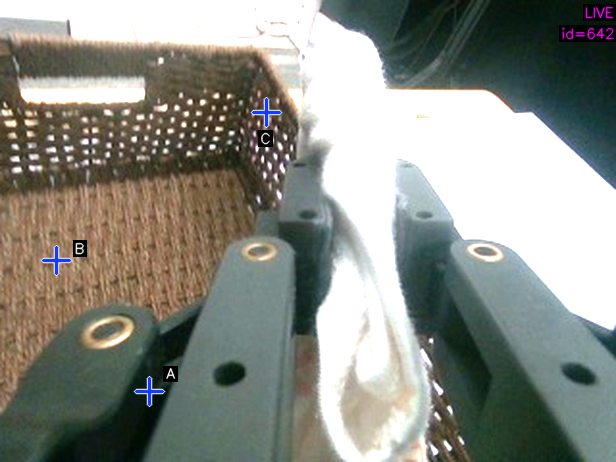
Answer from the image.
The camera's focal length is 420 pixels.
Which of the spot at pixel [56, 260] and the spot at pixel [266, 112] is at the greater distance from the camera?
The spot at pixel [266, 112] is the more distant one.

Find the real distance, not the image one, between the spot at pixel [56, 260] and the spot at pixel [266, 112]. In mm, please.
Just about 191 mm.

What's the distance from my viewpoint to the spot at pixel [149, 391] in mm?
Around 61 mm.

